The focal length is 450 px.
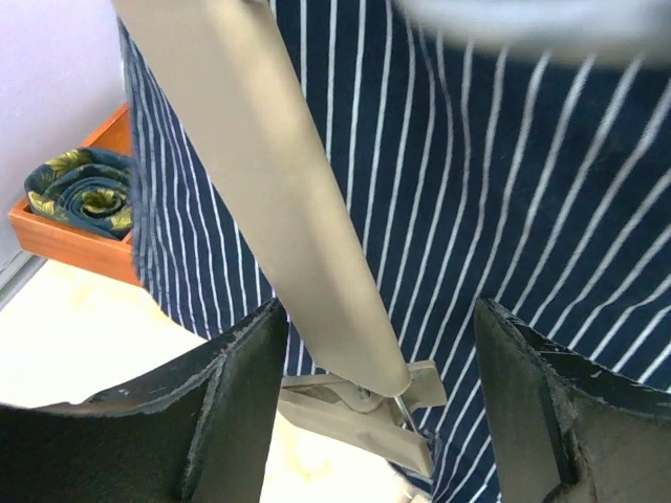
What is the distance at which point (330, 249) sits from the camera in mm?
105

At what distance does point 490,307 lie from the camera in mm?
130

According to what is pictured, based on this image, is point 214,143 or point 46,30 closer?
point 214,143

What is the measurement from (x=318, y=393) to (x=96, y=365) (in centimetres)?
27.5

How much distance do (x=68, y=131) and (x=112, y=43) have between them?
10.4 cm

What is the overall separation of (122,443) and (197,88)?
0.226 feet

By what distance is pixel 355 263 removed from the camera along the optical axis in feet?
0.35

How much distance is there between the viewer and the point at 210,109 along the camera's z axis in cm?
9.8

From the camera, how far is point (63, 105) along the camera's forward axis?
1.451ft

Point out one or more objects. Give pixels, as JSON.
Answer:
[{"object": "hanger", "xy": [274, 189]}]

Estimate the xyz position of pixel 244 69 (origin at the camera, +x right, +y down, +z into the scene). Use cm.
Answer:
(-1.7, -3.4, 8.6)

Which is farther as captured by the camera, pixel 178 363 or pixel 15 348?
pixel 15 348

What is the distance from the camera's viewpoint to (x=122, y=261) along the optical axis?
0.39 metres

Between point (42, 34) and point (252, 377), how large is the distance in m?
0.41

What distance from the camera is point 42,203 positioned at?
37.4 cm

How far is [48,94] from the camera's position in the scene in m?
0.42

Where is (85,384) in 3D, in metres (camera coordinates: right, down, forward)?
(-0.185, 0.099, 0.354)

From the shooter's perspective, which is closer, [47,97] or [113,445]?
[113,445]
